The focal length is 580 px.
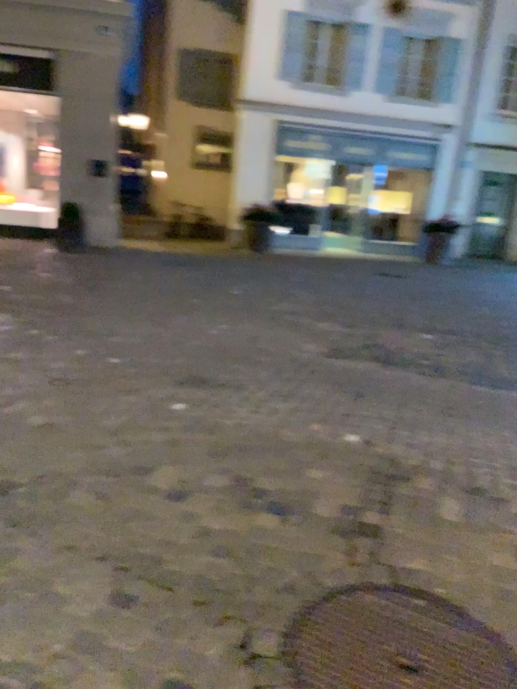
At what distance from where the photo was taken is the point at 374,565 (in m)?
2.16

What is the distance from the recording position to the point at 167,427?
316 centimetres

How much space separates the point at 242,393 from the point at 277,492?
125cm

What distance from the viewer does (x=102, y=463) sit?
8.93 ft

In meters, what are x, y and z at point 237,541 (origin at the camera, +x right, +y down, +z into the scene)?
(-0.08, 0.79, 2.23)

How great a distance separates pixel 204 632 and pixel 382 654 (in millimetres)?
544

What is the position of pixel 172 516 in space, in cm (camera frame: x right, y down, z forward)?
(-35, 73, 235)

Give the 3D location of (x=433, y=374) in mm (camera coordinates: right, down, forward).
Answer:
(1419, 300, 4656)

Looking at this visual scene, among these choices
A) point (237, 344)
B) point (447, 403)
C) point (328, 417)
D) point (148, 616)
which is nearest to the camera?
point (148, 616)

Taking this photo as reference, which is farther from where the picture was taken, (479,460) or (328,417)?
(328,417)

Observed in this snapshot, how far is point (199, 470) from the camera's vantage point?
2.73m

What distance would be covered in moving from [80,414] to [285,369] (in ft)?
5.48

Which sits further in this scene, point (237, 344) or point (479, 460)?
point (237, 344)

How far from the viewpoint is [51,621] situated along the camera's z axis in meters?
1.75

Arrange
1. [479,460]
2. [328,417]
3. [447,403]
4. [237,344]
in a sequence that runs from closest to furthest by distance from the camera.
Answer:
1. [479,460]
2. [328,417]
3. [447,403]
4. [237,344]

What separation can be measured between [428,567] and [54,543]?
4.58 feet

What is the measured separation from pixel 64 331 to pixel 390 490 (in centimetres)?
310

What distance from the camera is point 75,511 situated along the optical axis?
2328 millimetres

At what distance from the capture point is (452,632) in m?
1.86

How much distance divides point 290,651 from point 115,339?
3318mm

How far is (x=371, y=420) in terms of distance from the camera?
3.53 meters

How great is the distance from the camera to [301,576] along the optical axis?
2074 mm
